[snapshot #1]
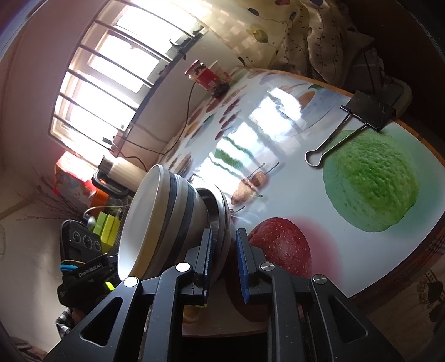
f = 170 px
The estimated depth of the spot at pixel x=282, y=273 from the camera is 0.070 meters.
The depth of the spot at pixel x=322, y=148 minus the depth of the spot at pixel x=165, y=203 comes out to 0.022 meters.
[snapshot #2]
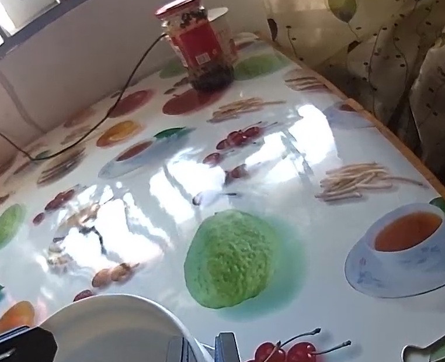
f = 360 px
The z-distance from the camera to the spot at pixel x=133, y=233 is 0.320 meters.
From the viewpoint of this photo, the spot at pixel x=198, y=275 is 0.254 meters away.
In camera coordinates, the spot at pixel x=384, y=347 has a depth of 0.165 meters.
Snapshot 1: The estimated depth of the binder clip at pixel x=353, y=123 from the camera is 0.107 meters.
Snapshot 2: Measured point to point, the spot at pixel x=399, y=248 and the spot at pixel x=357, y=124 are 0.148 meters apart.
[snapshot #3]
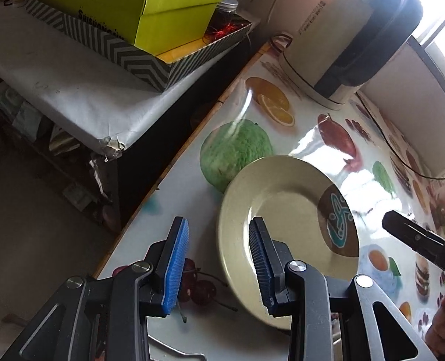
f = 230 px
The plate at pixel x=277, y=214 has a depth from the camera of 0.182 meters.
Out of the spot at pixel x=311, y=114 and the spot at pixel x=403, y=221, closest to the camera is the spot at pixel x=403, y=221.
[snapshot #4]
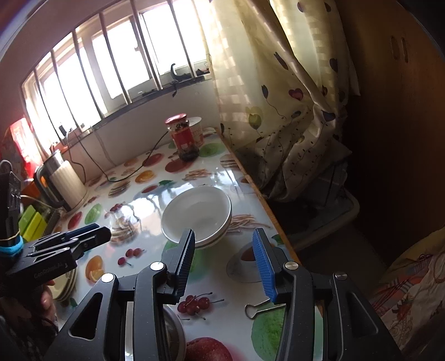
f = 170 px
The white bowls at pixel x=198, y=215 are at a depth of 0.284 meters.
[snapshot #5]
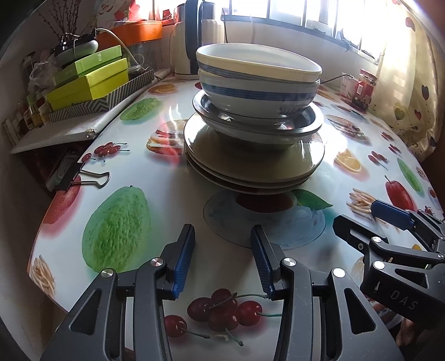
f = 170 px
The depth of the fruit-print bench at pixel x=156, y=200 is 0.148 meters.
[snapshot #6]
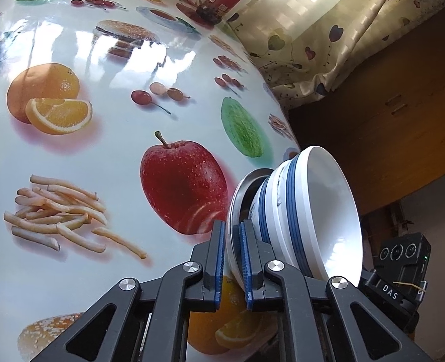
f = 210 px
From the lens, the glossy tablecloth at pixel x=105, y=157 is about 0.124 meters away.
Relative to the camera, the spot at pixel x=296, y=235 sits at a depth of 0.096 meters.
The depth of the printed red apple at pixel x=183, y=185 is 0.162 meters.
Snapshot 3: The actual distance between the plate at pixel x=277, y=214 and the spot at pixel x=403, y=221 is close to 0.114 meters.
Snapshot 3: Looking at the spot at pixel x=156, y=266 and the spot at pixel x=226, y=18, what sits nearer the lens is the spot at pixel x=156, y=266.
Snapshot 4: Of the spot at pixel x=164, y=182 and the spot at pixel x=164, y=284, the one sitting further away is the spot at pixel x=164, y=182.
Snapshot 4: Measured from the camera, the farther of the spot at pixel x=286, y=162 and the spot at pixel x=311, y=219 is the spot at pixel x=311, y=219.
